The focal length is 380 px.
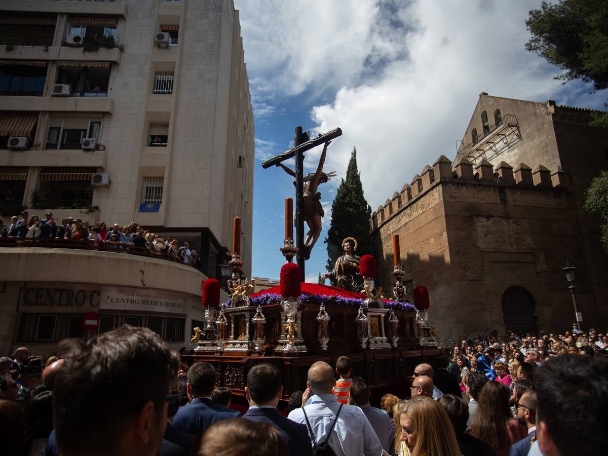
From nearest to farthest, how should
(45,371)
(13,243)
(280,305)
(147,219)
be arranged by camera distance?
(45,371)
(280,305)
(13,243)
(147,219)

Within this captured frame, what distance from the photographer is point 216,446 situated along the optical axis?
5.00 feet

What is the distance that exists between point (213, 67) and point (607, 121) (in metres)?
23.7

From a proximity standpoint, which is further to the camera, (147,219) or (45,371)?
(147,219)

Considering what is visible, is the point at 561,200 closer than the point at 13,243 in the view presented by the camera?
No

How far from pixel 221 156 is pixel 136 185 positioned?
5362 mm

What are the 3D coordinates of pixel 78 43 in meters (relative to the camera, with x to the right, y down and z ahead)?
(-13.89, -11.38, 23.93)

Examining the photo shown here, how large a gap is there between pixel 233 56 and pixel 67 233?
19.1m

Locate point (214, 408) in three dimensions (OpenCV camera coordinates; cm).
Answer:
(-87, 175, 374)

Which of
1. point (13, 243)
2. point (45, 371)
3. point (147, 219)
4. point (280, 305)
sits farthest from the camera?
point (147, 219)

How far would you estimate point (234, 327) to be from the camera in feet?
33.1

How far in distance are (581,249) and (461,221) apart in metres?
8.75

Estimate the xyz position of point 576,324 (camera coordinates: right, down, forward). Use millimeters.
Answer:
(16765, 5910, 23144)

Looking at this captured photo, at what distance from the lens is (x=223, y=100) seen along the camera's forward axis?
2600cm

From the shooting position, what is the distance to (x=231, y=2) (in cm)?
2773

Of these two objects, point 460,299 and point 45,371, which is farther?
point 460,299

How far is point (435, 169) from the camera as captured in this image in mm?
24828

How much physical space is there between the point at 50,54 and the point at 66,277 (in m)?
15.5

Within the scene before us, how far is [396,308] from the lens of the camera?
11.2 m

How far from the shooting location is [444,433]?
275cm

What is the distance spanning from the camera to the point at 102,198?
22.0 m

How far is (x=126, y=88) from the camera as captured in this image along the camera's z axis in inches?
932

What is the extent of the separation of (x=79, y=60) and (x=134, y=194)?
31.3 ft
